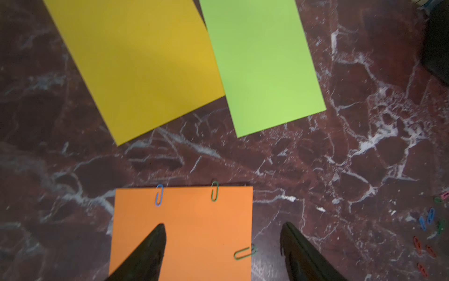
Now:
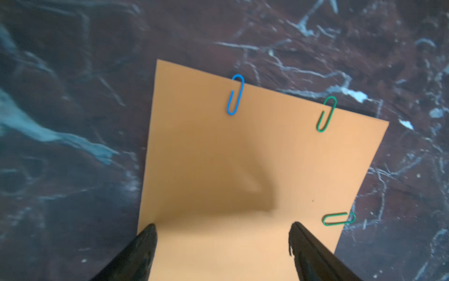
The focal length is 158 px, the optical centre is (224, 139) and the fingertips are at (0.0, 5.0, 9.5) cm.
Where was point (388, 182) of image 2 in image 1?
[321, 245]
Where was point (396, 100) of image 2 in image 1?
[311, 197]
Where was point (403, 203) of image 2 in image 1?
[335, 257]
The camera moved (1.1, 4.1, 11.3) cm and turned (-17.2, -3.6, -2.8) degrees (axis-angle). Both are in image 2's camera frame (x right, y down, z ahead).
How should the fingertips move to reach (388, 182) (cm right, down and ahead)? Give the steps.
Match in image 1: (321, 245)
Lens distortion: small
With the camera's turn undone = (321, 245) rotated by (17.2, 3.6, 2.8) degrees = (316, 193)
Shift in x = 316 - 388 = -72 px
Pixels from centre = 316 - 224 = 92 px
Depth = (focal length * move right - pixels from centre * move ahead) / shift = (158 * 1.1 - 92 * 11.3) / (-72) = (173.8 - 1039.6) / (-72) = -865.8 / (-72) = 12.0 cm
Right of the camera ≈ 12.6 cm
Down from the camera ≈ 3.1 cm
Offset = (right, down, depth) - fingertips = (12.6, 3.1, 12.0) - (0.0, 5.0, 9.5) = (12.6, -1.9, 2.5) cm
Would the fingertips close on that exact spot? no
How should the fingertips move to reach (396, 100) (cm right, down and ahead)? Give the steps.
Match in image 1: (311, 197)
Lens distortion: small
With the camera's turn undone = (311, 197) rotated by (17.2, 3.6, 2.8) degrees = (316, 152)
Shift in x = 316 - 396 = -80 px
Pixels from centre = 316 - 224 = 92 px
Depth = (focal length * move right - pixels from centre * move ahead) / shift = (158 * 1.1 - 92 * 11.3) / (-80) = (173.8 - 1039.6) / (-80) = -865.8 / (-80) = 10.8 cm
Right of the camera ≈ 11.9 cm
Down from the camera ≈ -2.6 cm
Offset = (right, down, depth) - fingertips = (11.9, -2.6, 10.8) - (0.0, 5.0, 9.5) = (11.9, -7.6, 1.3) cm
Would the fingertips close on that exact spot? no
